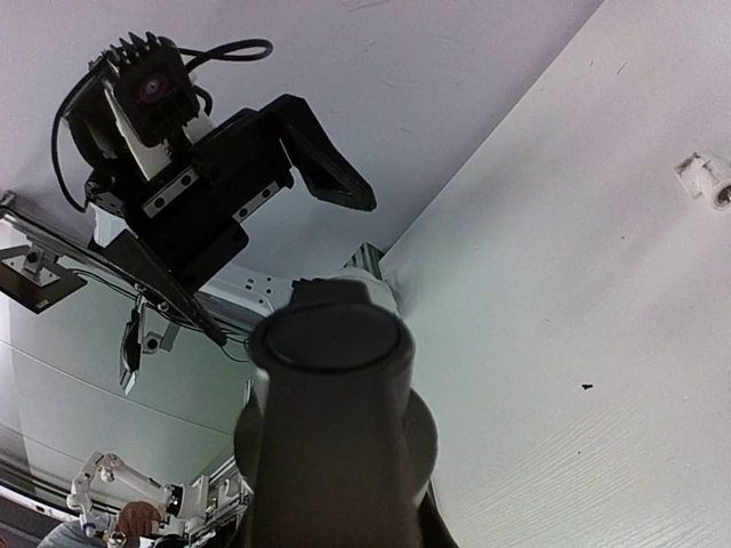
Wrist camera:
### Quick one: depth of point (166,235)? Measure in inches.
roughly 8.5 in

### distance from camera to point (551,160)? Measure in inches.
roughly 18.3 in

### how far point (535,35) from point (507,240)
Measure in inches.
roughly 14.3 in

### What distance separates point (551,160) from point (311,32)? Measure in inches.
roughly 15.3 in

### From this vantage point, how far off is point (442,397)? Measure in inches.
roughly 18.2 in

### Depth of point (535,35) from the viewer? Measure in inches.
roughly 20.4 in

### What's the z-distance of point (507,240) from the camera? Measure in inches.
roughly 19.0 in

